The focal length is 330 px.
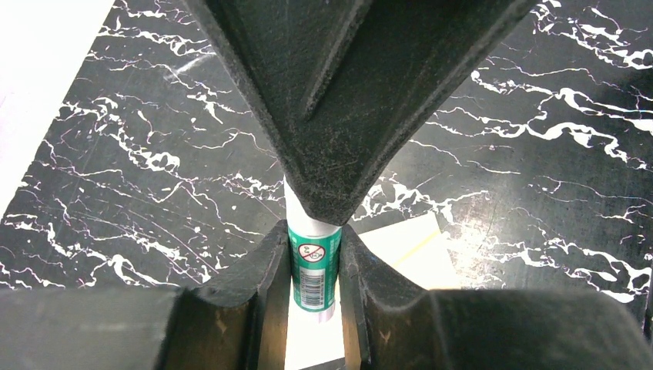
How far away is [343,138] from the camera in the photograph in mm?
79

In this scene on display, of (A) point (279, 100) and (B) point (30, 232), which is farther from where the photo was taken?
(B) point (30, 232)

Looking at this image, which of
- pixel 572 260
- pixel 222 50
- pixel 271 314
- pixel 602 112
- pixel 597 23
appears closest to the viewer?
pixel 222 50

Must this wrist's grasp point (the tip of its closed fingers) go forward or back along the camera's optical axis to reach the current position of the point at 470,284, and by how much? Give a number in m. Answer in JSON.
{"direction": "forward", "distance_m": 0.178}

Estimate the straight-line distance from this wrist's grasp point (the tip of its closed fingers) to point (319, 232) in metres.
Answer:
0.04

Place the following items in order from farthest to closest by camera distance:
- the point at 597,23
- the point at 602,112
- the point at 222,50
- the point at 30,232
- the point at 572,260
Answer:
the point at 30,232 → the point at 597,23 → the point at 602,112 → the point at 572,260 → the point at 222,50

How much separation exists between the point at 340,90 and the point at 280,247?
0.191 feet

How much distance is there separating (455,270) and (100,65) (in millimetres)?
517

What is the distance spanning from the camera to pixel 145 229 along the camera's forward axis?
0.39 metres

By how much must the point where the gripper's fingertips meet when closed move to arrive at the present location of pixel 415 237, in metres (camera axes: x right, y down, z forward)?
(0.100, 0.032, 0.192)

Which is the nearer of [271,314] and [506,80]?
[271,314]

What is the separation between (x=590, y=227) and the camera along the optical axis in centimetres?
32.5

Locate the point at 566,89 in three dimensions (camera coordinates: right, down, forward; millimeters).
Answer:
(269, -108, 360)

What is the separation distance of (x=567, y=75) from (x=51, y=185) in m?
0.63

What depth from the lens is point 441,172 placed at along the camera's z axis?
0.36 metres

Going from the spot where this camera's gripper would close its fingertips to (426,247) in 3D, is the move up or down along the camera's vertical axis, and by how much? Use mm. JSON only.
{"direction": "down", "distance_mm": 42}

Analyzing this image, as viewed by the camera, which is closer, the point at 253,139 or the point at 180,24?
the point at 253,139

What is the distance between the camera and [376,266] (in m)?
0.09

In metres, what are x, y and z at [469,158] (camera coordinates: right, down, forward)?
(0.160, -0.032, 0.356)

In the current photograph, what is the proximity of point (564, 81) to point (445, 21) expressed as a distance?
1.301ft

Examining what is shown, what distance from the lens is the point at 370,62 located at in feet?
0.22

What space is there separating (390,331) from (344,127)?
0.149 ft

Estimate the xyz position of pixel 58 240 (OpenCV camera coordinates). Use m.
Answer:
(-0.317, 0.063, 0.397)

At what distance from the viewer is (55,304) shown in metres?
0.03

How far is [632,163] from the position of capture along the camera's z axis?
33.4cm

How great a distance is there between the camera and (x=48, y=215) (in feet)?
1.33

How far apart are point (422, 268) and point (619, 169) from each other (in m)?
0.23
